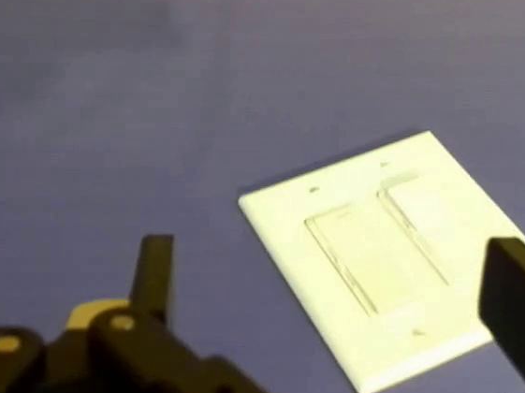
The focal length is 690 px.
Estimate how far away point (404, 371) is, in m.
0.313
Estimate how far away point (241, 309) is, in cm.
33.4
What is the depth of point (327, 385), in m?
0.311
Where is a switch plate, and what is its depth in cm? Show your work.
Position in the image: (387, 251)
Edge pixels: (343, 160), (467, 353)
Apparent span = sqrt((467 - 343)^2 + (353 - 160)^2) = 229 px
Physical span: about 12.3 cm
Depth = focal length * physical span / apparent span = 690 * 12.3 / 229 = 37.1 cm
